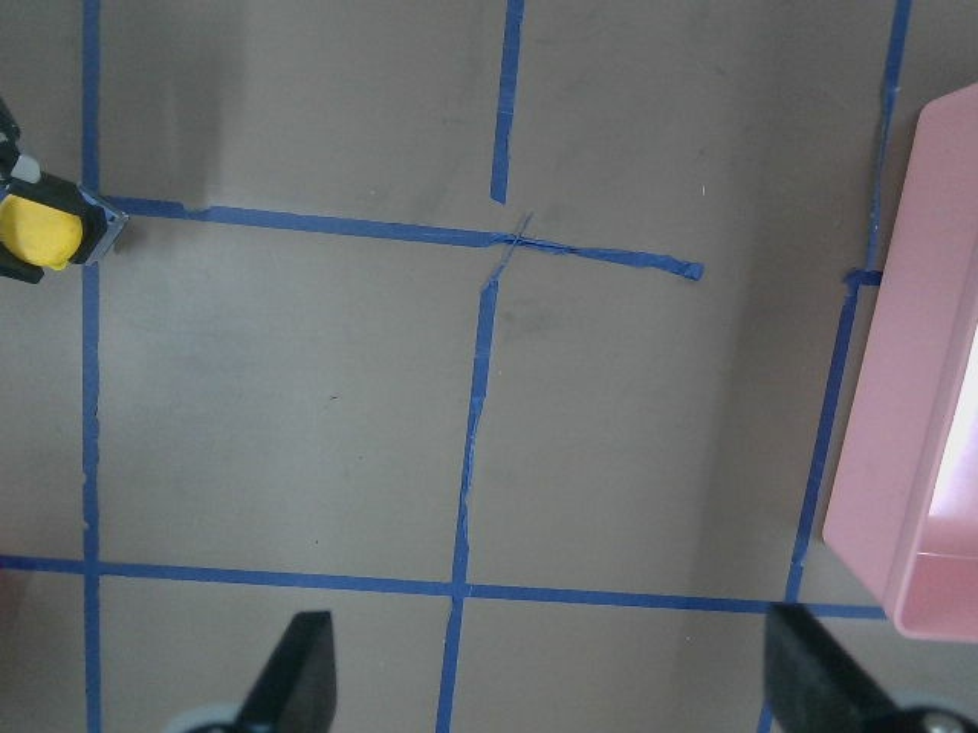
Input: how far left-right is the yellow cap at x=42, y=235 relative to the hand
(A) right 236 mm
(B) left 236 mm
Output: (B)
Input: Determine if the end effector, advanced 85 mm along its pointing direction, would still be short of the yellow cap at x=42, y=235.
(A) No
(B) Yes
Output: (B)
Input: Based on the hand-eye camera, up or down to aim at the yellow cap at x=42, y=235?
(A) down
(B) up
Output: (B)
